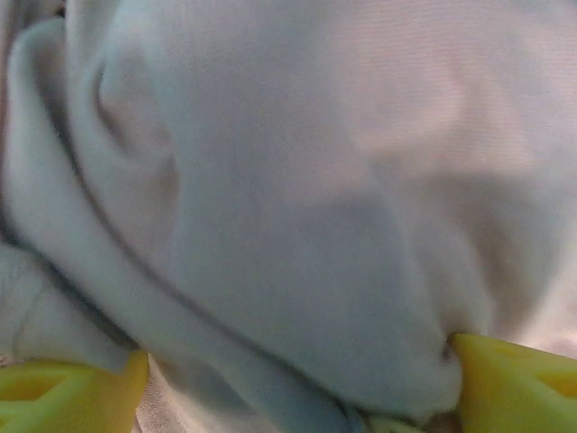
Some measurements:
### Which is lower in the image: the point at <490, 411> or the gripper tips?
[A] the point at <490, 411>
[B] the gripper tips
A

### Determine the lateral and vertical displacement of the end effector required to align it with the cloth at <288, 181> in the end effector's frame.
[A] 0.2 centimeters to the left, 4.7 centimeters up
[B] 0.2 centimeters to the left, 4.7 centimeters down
A

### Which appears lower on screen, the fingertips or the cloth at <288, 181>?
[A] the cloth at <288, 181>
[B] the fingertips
B

